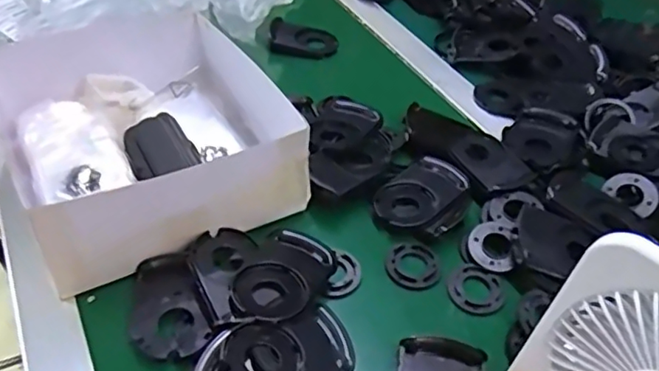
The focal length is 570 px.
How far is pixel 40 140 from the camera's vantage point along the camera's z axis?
0.472 meters

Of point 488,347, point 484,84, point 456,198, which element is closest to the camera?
point 488,347

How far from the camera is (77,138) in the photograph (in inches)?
18.94

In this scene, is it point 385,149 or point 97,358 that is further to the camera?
point 385,149

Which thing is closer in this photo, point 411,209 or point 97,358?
point 97,358

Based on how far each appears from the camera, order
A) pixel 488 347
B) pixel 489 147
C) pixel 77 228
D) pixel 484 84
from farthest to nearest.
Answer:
pixel 484 84 → pixel 489 147 → pixel 488 347 → pixel 77 228

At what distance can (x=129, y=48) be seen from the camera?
1.762 ft

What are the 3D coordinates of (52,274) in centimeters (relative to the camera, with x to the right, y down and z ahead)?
(-19.0, 6.1, 39.3)

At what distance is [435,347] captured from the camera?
1.288ft

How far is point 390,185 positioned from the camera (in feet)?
1.640

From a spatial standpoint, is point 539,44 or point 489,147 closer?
point 489,147

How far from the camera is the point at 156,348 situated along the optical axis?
37.8 centimetres

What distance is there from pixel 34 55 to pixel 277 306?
1.010 ft

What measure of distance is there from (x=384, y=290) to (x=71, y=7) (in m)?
0.411

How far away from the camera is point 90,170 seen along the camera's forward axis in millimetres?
449

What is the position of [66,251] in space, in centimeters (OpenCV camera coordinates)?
(-17.7, 4.4, 38.5)

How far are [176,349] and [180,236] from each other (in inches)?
3.29

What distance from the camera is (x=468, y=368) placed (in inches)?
15.39

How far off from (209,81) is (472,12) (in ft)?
1.098

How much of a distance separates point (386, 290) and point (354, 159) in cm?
12.7

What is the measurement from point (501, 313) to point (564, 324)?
11.7cm

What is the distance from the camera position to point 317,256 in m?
0.433

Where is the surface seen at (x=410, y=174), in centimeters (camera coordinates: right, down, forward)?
(7.3, -1.0, 51.1)
